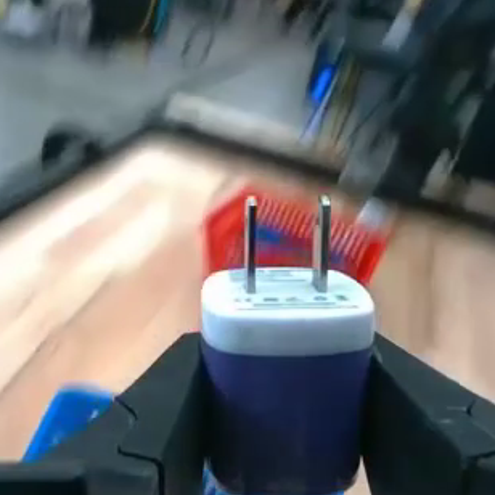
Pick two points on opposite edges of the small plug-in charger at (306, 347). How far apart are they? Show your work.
Physical span ≈ 2.8 cm
Edges: (203, 347), (370, 347)
Span in the image = 370 − 203 = 167 px
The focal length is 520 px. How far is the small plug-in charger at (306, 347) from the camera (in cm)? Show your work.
Depth = focal length × physical span / span in the image = 520 × 2.8 / 167 = 8.7 cm
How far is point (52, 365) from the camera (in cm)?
36.5
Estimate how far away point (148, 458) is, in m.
0.06
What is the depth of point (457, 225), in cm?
67.8
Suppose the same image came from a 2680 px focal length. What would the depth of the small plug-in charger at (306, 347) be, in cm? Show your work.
Depth = focal length × physical span / span in the image = 2680 × 2.8 / 167 = 44.9 cm
